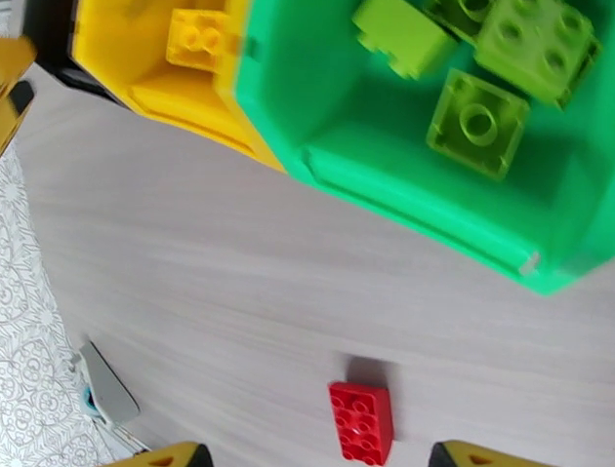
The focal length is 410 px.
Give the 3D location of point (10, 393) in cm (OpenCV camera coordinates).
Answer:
(-53.4, 26.9, 52.9)

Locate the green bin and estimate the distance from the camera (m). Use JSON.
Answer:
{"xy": [330, 116], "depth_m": 0.163}

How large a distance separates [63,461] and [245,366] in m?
0.647

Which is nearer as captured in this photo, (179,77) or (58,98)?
(179,77)

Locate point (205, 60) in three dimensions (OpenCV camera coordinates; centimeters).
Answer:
(-5.5, -9.2, 19.9)

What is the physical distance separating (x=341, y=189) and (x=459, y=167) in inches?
1.90

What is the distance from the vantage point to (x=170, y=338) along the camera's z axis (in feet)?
1.163

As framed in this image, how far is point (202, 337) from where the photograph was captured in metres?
0.322

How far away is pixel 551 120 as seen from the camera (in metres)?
0.137

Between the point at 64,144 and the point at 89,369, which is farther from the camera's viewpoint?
the point at 89,369

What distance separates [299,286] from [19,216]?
22.42 inches

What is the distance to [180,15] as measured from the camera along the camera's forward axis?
0.192 meters

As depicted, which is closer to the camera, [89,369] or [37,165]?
[37,165]

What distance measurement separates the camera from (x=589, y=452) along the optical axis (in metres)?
0.165

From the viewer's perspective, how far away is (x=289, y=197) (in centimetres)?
22.7

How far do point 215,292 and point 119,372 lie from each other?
0.286 meters

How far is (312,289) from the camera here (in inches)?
9.43

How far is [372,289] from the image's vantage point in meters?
0.216
